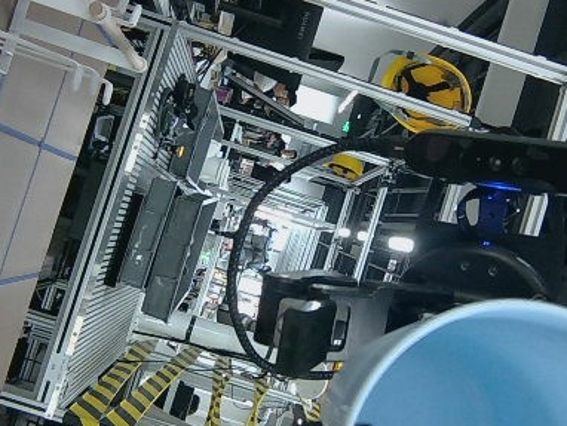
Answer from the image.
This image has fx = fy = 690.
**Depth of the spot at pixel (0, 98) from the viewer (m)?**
0.911m

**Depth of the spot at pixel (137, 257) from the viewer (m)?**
2.100m

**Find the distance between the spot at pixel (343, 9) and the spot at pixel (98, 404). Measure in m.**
1.387m

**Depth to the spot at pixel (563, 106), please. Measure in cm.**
130.7cm

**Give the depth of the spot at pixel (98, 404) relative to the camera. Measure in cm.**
208.5cm

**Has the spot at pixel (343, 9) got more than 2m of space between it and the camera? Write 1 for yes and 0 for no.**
0

